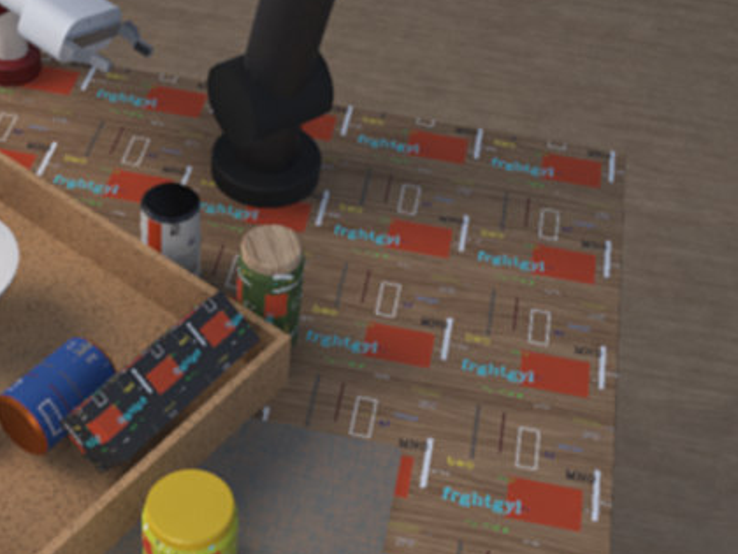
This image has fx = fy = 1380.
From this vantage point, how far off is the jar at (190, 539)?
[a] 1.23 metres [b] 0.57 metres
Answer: a
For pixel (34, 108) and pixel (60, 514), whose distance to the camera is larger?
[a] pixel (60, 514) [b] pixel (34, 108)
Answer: b
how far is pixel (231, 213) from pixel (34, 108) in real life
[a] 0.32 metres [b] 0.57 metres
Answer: a
